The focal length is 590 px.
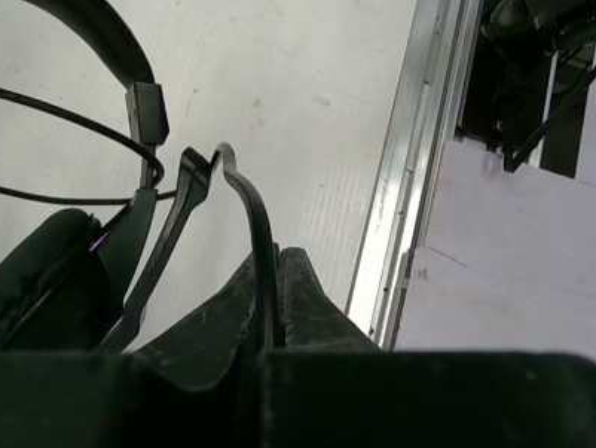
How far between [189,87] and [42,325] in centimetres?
28.4

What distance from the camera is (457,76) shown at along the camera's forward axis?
0.482m

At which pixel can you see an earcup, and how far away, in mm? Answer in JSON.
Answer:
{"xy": [23, 293], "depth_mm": 196}

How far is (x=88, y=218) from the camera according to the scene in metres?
0.221

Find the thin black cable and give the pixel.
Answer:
[250,197]

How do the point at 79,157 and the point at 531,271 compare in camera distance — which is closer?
the point at 79,157

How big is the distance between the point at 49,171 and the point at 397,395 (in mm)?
437

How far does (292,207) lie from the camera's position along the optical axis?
1.483 feet

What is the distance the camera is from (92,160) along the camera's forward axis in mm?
431

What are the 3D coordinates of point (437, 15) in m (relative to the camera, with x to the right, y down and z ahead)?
(0.122, -0.181, 0.497)

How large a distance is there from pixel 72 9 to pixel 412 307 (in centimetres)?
33.2

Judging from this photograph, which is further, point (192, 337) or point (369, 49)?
point (369, 49)

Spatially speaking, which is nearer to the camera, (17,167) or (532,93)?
(17,167)

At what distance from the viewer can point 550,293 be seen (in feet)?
1.572

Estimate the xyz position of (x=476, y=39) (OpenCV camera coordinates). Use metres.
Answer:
(0.151, -0.156, 0.486)

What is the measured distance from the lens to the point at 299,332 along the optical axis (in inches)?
3.52

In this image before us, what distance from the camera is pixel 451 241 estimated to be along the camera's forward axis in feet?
1.537

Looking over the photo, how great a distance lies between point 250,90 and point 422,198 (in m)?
0.163

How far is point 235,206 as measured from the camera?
0.445 m
